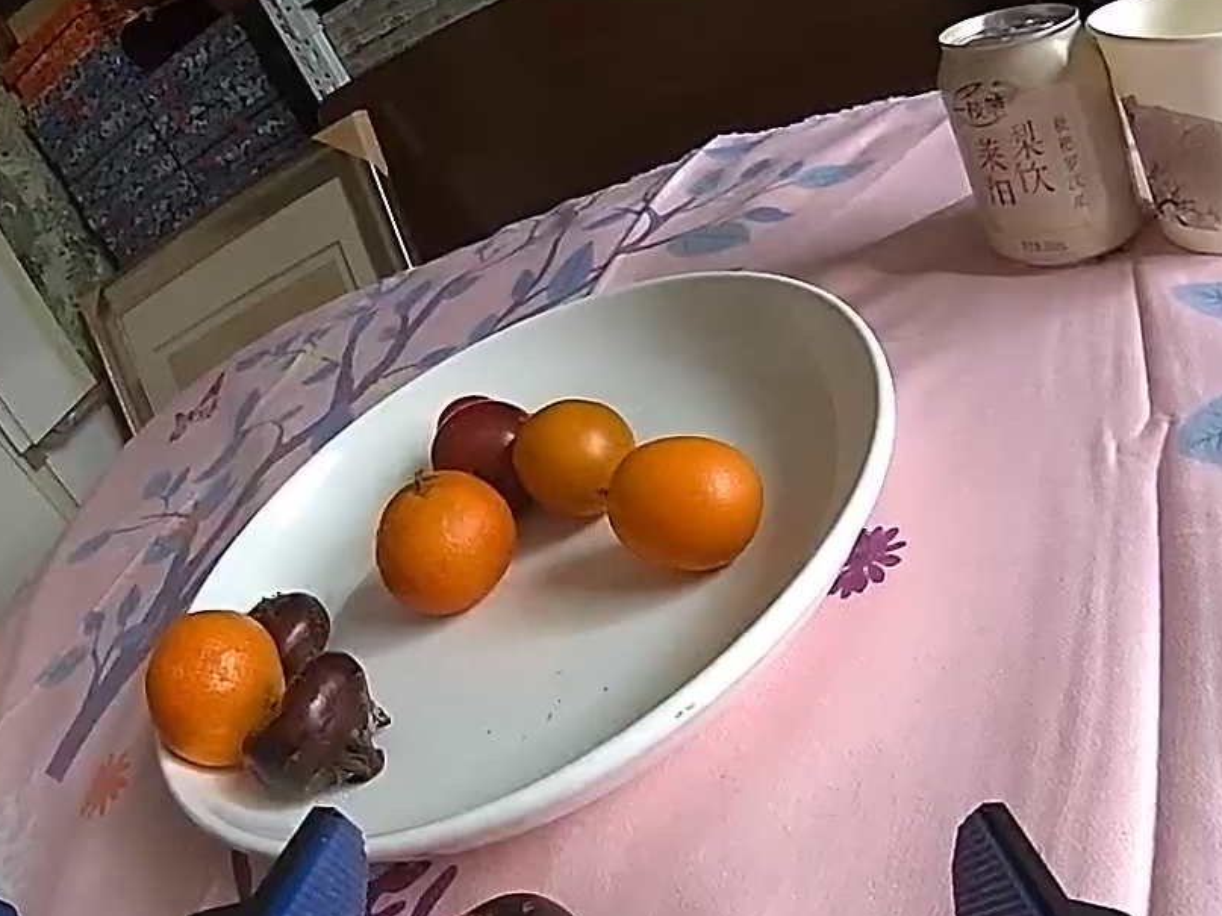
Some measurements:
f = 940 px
How far is the small orange at (442,544) from where the picture was taken?
[a] 272 millimeters
[b] 175 millimeters

a

Could you tell me whether the small orange at (442,544) would fit into a gap 60 millimeters wide?
[a] Yes
[b] No

a

closer one? the paper cup at (1200,58) / the can at (1022,79)
[a] the can
[b] the paper cup

b

